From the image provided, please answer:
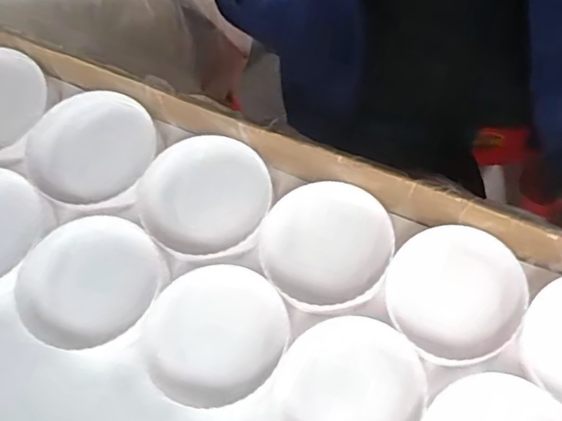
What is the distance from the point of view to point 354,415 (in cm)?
27.7

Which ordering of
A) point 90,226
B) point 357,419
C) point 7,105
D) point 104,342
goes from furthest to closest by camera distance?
point 7,105
point 90,226
point 104,342
point 357,419

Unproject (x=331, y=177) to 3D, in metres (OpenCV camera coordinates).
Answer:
(0.033, -0.020, 0.332)

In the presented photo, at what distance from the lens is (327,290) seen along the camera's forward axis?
1.051 feet

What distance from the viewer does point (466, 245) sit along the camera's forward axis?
302 mm

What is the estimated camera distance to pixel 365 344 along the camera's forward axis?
288 mm

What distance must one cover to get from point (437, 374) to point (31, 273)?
23.5 centimetres

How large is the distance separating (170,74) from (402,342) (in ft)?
1.819

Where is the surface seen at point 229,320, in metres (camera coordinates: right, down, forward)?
(-0.026, 0.062, 0.312)

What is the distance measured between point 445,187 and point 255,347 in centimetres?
13.9

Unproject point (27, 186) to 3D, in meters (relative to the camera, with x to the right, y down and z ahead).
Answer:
(-0.144, -0.013, 0.350)

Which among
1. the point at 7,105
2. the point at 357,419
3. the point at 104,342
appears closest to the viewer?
the point at 357,419

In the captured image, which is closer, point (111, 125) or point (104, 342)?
point (104, 342)

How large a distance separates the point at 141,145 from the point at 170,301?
104 millimetres

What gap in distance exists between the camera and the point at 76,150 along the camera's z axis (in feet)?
1.205

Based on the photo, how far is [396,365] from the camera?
281 millimetres

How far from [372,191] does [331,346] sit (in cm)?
9.4

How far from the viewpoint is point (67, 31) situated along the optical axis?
67.9cm

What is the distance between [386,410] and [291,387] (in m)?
0.051

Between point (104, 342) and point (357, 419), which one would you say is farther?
point (104, 342)

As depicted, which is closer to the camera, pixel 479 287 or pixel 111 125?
pixel 479 287

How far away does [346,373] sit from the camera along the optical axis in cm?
28.5

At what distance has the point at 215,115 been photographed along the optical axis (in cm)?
34.3
